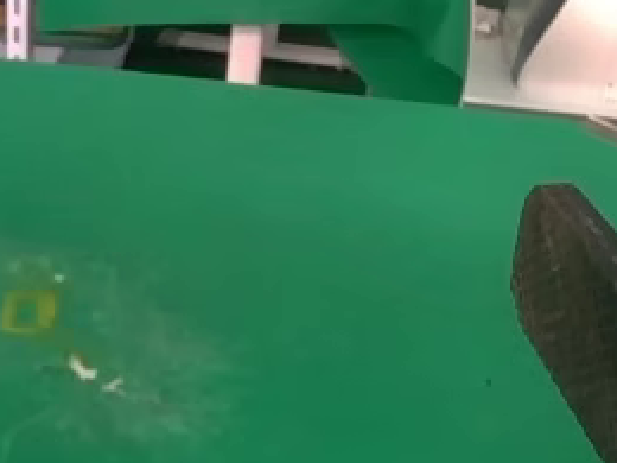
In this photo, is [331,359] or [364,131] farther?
[364,131]

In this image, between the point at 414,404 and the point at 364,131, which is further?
the point at 364,131

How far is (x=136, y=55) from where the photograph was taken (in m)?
1.962

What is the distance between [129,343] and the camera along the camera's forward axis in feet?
1.812

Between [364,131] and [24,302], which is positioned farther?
[364,131]

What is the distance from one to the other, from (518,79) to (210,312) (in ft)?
4.723

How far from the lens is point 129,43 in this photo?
1.959 metres

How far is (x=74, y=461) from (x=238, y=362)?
0.109 metres

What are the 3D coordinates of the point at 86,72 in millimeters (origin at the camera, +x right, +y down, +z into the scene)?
(-169, -120, 764)

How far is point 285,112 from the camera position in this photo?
30.13 inches

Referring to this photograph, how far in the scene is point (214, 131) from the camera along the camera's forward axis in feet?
2.392

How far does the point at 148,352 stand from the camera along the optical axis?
0.551 meters

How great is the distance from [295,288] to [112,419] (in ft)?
0.482

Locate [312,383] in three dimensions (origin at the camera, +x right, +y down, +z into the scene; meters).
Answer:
(-0.001, 0.079, 0.557)

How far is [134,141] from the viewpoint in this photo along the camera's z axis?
27.58 inches

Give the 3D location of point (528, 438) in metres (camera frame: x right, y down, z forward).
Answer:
(0.106, 0.103, 0.559)

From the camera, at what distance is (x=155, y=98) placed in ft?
2.461

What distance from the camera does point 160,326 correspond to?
1.862 ft

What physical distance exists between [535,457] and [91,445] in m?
0.220

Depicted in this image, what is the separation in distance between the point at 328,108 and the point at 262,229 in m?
0.163

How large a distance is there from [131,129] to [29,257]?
15.4 cm
